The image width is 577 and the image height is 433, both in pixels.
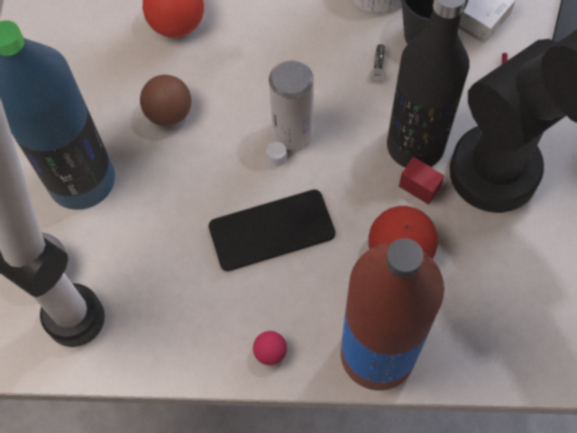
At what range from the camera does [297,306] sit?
1.040 metres

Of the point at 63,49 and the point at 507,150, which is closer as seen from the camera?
the point at 507,150

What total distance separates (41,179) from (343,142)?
38.1 centimetres

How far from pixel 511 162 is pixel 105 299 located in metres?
0.508

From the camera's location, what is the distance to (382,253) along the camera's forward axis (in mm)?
771

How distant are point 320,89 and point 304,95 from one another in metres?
0.158

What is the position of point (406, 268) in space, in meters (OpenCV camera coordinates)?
(0.098, 0.043, 0.725)

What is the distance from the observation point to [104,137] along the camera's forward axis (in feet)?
3.740

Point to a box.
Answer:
(485, 16)

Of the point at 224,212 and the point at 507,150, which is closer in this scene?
the point at 507,150

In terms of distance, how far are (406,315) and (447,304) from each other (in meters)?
0.279

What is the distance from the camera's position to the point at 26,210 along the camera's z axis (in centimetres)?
76.7

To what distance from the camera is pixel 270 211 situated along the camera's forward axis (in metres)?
1.082

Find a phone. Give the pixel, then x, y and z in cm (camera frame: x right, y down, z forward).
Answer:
(271,230), at (-2.1, 1.7, 107.2)

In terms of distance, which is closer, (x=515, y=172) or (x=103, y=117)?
(x=515, y=172)

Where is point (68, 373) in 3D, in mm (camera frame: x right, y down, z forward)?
(-257, 183, 1011)

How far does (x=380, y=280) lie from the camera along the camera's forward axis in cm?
75.8

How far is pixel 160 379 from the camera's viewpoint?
100.7 centimetres

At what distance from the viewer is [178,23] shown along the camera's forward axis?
45.22 inches
